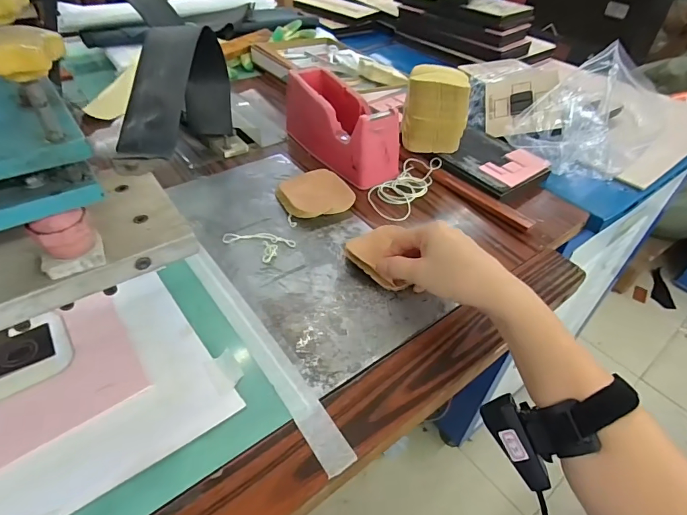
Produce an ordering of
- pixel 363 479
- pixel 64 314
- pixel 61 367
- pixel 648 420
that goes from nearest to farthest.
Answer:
pixel 648 420, pixel 61 367, pixel 64 314, pixel 363 479

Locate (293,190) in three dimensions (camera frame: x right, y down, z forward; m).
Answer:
(-0.060, -0.082, 0.511)

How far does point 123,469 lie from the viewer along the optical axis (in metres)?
0.291

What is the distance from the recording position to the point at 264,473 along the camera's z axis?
0.297m

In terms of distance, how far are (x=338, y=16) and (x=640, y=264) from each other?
4.235ft

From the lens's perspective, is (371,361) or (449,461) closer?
(371,361)

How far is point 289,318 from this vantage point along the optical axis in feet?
1.291

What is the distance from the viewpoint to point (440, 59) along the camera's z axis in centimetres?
93.8

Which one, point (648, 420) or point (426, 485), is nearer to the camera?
point (648, 420)

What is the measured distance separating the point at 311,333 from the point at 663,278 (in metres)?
1.651

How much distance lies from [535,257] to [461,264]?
17.5 centimetres

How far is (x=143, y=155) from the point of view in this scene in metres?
0.382

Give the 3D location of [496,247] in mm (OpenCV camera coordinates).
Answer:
(180, -12, 481)

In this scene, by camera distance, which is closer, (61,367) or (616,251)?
(61,367)

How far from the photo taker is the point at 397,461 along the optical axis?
1.019 metres

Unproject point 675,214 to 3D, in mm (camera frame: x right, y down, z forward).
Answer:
(1168, -151, 1418)

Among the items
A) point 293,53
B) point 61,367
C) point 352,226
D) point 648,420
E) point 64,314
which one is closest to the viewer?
point 648,420

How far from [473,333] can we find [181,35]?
451 millimetres

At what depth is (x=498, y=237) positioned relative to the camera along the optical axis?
0.489 metres

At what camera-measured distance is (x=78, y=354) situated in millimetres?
358

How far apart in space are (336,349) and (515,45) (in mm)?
805

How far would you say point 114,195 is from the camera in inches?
13.47

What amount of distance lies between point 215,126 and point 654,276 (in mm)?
1626
